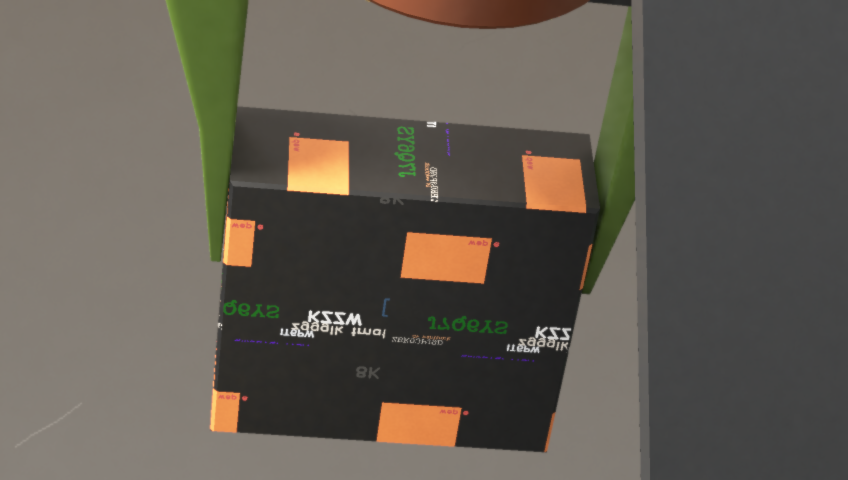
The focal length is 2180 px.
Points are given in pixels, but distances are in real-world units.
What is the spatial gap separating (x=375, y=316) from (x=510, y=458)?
27.9cm

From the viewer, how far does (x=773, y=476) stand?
36.3cm

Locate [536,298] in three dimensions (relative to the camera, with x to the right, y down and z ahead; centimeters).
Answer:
(2.5, 1.3, 48.4)

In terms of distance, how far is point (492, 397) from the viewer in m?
0.503

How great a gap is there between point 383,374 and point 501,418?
0.102 ft

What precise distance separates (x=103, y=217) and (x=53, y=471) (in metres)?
0.138

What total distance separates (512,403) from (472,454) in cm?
25.6

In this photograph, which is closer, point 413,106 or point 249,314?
point 249,314

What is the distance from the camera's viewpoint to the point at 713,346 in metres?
0.342

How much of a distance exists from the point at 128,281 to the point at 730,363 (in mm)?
523

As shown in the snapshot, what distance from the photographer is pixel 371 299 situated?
0.483m

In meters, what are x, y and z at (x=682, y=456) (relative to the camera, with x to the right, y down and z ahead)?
(0.042, 0.035, 0.357)

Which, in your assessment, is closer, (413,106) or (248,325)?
(248,325)

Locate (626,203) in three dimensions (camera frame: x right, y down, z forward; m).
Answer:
(0.044, -0.008, 0.471)

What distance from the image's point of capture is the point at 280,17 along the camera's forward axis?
3.180 ft

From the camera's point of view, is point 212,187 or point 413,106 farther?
point 413,106

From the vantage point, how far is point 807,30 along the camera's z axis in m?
0.304

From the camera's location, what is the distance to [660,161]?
0.316 m

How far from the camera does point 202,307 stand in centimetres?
82.7

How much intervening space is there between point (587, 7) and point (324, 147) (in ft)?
1.635

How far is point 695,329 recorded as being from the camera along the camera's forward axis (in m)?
0.339
